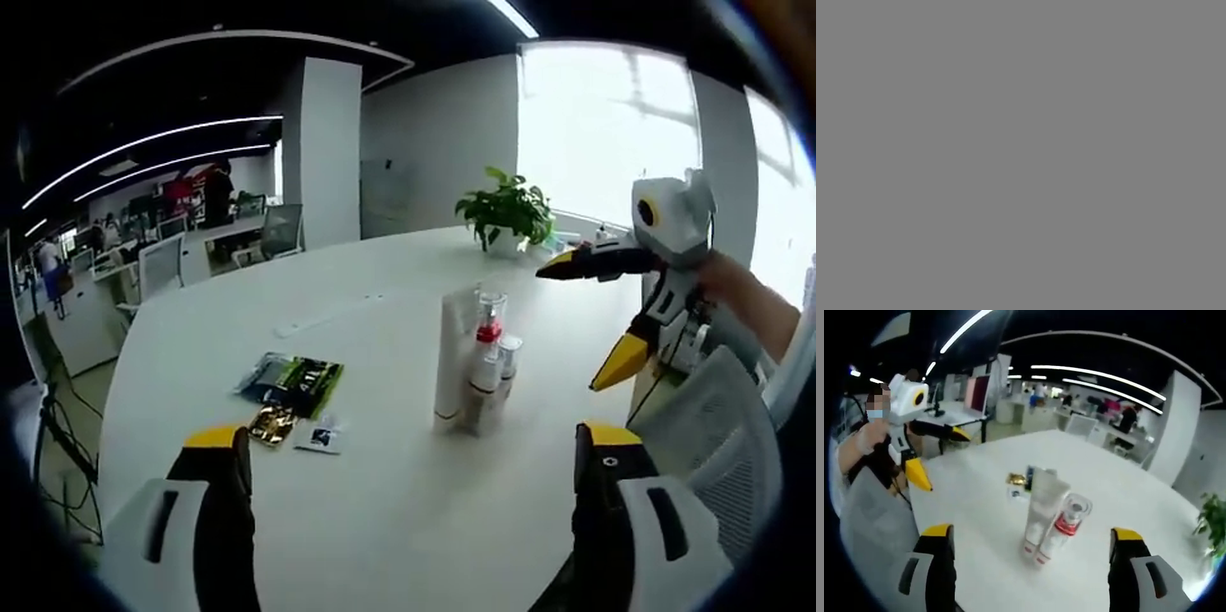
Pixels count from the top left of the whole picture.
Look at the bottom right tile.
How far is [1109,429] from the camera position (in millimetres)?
2244

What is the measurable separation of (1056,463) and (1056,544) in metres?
0.474

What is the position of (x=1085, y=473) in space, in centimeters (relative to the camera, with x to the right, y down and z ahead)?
(24.5, 2.5, 58.0)

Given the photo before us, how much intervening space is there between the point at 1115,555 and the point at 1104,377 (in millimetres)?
4524

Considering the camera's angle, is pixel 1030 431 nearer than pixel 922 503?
No

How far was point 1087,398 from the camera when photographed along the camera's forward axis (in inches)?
136.50

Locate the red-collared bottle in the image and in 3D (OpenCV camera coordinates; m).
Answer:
(1068, 522), at (0.051, 0.079, 0.175)

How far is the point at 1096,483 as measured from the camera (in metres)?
0.524

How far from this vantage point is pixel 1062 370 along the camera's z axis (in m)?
3.365

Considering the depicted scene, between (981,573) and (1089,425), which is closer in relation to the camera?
(981,573)

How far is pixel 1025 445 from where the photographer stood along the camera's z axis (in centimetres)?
74.7

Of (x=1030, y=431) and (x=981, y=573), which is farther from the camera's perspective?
(x=1030, y=431)

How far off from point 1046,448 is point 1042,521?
591 mm

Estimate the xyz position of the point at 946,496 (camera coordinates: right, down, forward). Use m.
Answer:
(-0.259, 0.087, 0.337)

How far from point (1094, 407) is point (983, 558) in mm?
4014

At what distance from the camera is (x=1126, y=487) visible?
0.532m

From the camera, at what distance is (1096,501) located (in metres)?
0.421

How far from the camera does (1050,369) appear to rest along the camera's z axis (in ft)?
11.411
